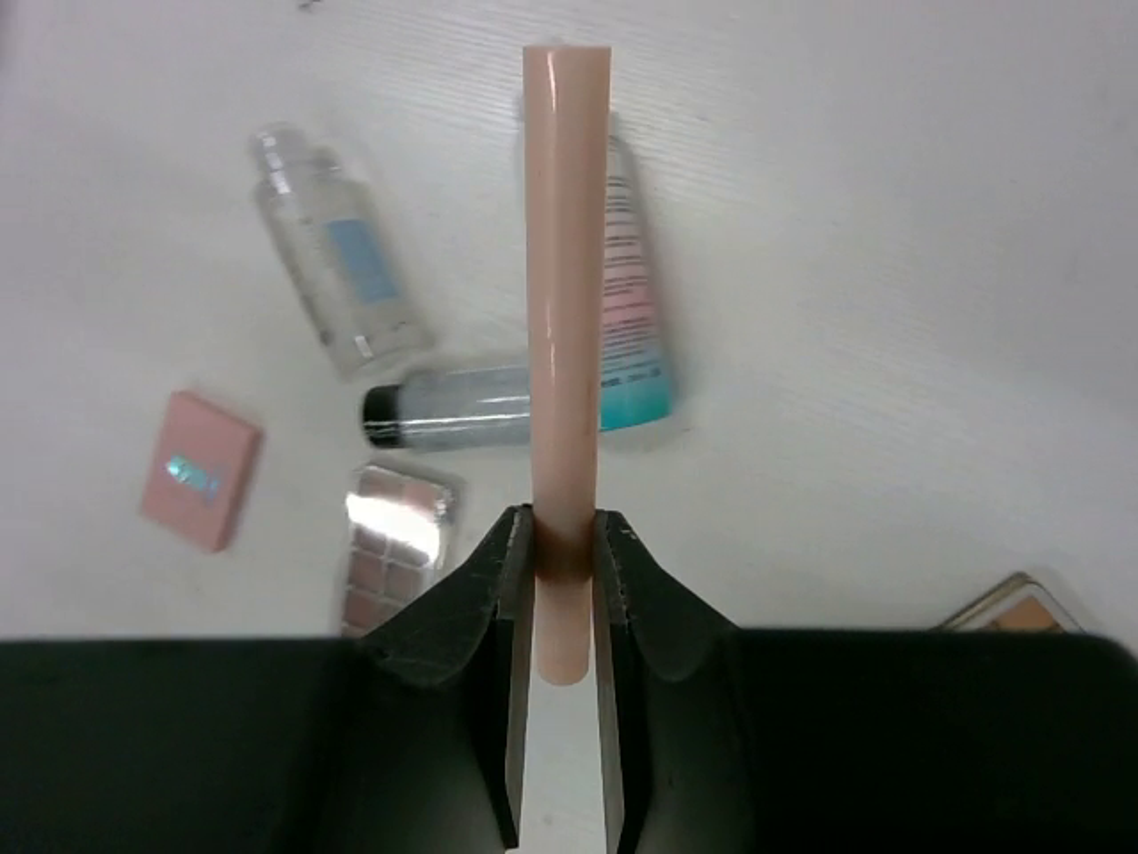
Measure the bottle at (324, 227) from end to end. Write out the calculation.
Physical span ~ 11.8 cm
Edges: (279, 125), (386, 367)
Span in pixels = sqrt((386 - 279)**2 + (367 - 125)**2) = 265 px
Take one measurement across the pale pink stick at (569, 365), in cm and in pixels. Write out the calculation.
Physical span ~ 1.2 cm
Edges: (530, 365), (598, 365)
Span in pixels = 598 - 530 = 68 px
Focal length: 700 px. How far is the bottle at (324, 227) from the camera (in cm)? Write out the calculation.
Depth = focal length * physical span / span in pixels = 700 * 11.8 / 265 = 31.2 cm
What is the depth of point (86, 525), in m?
0.400
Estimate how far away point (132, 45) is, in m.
0.352
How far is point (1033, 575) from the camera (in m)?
0.275
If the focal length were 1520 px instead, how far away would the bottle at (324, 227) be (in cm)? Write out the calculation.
Depth = focal length * physical span / span in pixels = 1520 * 11.8 / 265 = 67.7 cm
